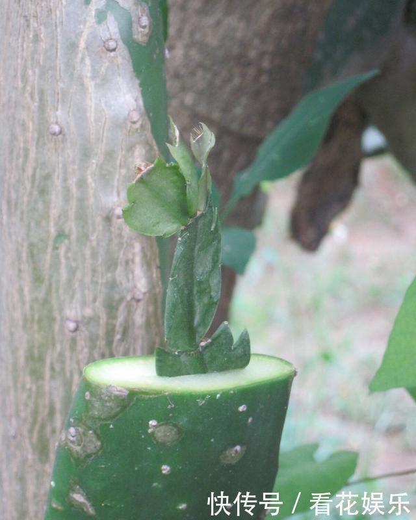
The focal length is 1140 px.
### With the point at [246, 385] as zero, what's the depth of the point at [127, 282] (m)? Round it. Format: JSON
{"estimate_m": 0.06}

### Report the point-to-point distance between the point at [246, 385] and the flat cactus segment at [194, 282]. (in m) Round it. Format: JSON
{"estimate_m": 0.03}

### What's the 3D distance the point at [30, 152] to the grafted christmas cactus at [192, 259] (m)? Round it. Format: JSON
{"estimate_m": 0.09}

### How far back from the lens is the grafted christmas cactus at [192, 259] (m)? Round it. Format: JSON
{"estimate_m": 0.29}

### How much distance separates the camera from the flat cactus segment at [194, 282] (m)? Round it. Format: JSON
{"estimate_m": 0.29}

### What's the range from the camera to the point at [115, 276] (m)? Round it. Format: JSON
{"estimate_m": 0.35}

